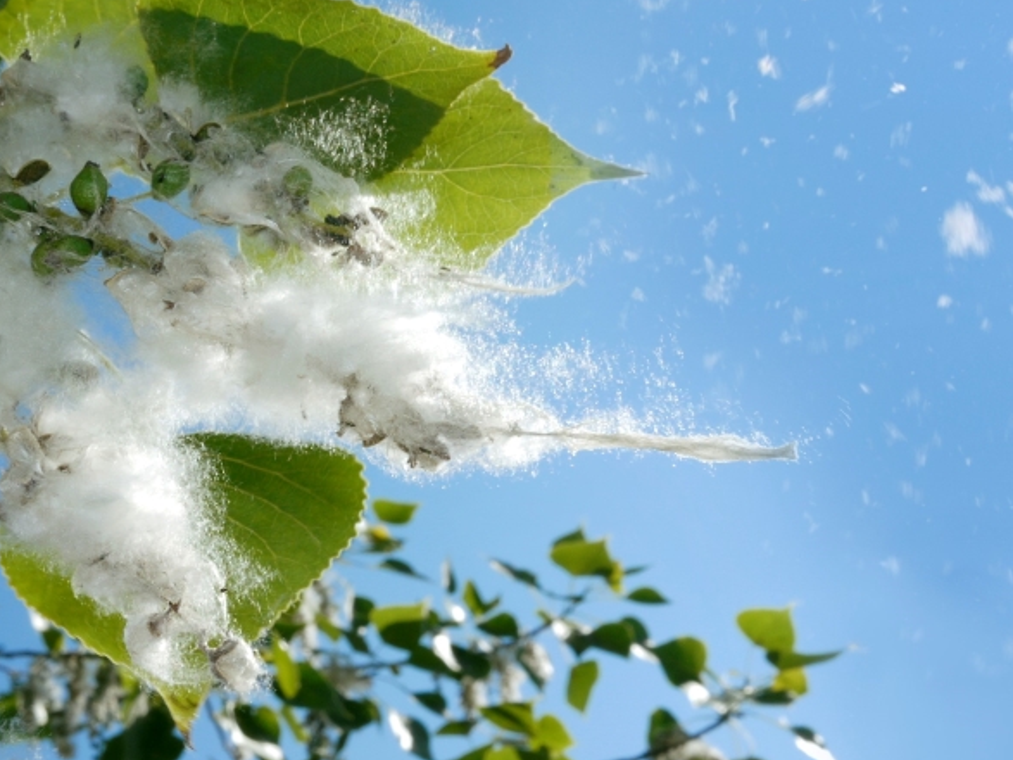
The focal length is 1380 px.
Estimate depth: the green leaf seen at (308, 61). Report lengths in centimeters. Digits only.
26.9
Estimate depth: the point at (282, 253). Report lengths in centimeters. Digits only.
26.1
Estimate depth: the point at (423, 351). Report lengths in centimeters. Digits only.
24.6
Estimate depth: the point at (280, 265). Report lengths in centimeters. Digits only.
26.2
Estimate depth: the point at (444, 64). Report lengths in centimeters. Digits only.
26.8
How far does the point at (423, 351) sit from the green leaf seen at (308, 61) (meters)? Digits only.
0.066
